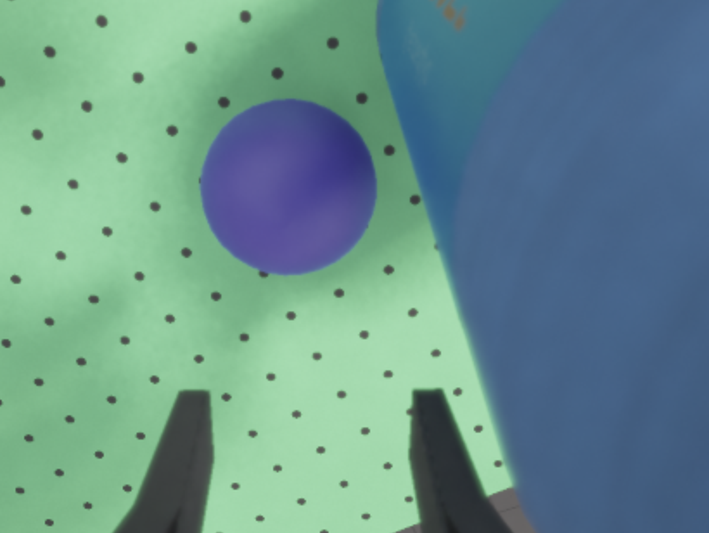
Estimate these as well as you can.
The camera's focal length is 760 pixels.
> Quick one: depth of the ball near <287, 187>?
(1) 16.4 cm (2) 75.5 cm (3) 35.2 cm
(1)
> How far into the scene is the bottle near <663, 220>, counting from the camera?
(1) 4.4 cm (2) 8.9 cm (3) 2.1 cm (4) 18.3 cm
(1)
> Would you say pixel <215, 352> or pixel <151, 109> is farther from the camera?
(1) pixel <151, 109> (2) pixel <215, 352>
(2)
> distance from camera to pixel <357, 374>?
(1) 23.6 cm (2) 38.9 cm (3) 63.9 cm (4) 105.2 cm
(1)
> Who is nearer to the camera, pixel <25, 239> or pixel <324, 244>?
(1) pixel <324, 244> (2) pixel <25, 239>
(1)
